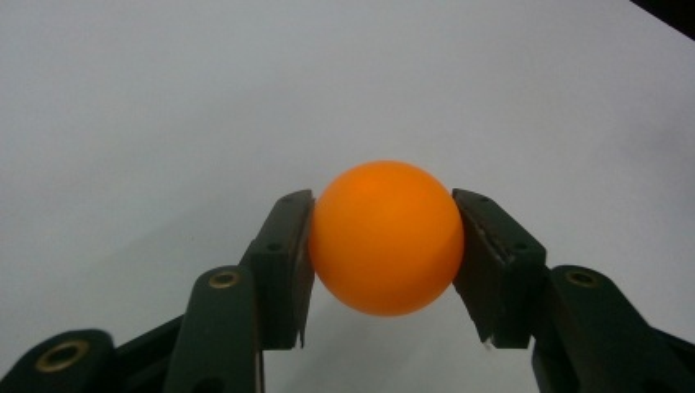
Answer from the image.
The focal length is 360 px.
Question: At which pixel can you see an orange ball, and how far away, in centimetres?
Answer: 386,238, 7.2 cm

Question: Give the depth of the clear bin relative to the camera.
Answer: not in the image

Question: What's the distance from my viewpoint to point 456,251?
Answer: 8.0 cm

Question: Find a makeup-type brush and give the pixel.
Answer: not found

